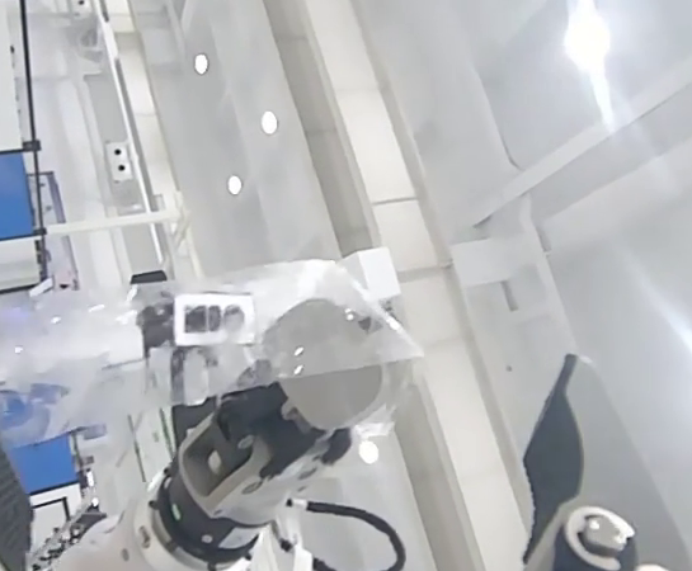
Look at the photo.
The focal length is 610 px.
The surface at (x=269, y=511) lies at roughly 11.8 in from the camera.
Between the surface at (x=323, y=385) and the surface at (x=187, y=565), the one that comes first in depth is the surface at (x=323, y=385).
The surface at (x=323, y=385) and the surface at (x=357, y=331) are 1.1 in apart.
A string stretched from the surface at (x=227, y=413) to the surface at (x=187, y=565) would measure 4.0 in.
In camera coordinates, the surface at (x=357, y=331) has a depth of 9.9 in.
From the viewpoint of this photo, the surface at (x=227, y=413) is 10.6 in away.
